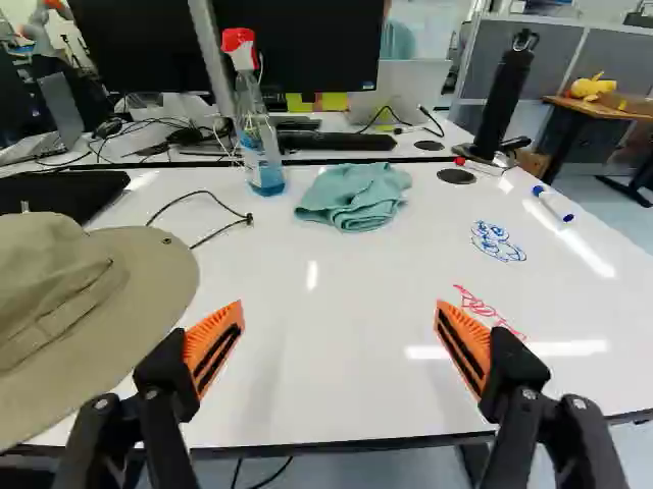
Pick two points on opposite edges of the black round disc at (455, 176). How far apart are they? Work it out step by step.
Physical size ≈ 8.8 cm
Edges: (437, 176), (473, 176)
Size in pixels = 473 − 437 = 36 px
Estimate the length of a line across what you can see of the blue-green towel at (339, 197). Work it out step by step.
Physical size ≈ 18.5 cm
Edges: (303, 197), (402, 197)
Size in pixels = 402 − 303 = 99 px
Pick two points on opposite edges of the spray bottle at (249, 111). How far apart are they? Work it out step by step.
Physical size ≈ 4.9 cm
Edges: (236, 115), (266, 108)
Size in pixels = √((266 − 236)² + (115 − 108)²) = 31 px
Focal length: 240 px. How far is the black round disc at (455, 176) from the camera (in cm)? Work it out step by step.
Depth = focal length × physical size ÷ size in pixels = 240 × 8.8 ÷ 36 = 58.7 cm
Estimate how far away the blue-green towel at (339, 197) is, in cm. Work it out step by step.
Depth = focal length × physical size ÷ size in pixels = 240 × 18.5 ÷ 99 = 44.8 cm
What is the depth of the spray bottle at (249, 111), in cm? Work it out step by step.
Depth = focal length × physical size ÷ size in pixels = 240 × 4.9 ÷ 31 = 37.9 cm
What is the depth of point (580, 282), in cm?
31.8
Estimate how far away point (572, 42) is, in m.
1.69
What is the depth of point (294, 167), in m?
0.63
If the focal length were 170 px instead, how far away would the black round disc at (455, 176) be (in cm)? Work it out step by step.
Depth = focal length × physical size ÷ size in pixels = 170 × 8.8 ÷ 36 = 41.6 cm
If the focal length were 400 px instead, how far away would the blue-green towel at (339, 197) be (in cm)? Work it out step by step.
Depth = focal length × physical size ÷ size in pixels = 400 × 18.5 ÷ 99 = 74.7 cm
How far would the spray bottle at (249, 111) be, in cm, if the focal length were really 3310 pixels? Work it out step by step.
Depth = focal length × physical size ÷ size in pixels = 3310 × 4.9 ÷ 31 = 523.2 cm
